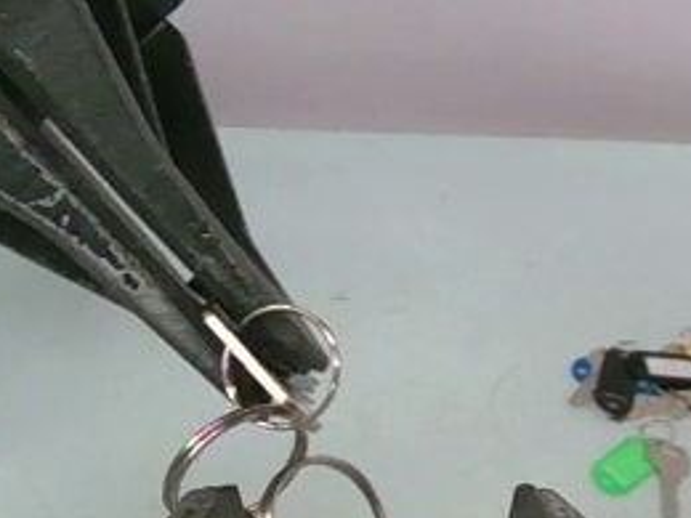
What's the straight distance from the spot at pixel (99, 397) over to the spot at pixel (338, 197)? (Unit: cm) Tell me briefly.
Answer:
approx 22.7 cm
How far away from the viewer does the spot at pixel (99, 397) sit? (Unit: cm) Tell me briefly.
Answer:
Roughly 55.7 cm.
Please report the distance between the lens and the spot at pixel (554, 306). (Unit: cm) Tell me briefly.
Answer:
Roughly 66.8 cm from the viewpoint.
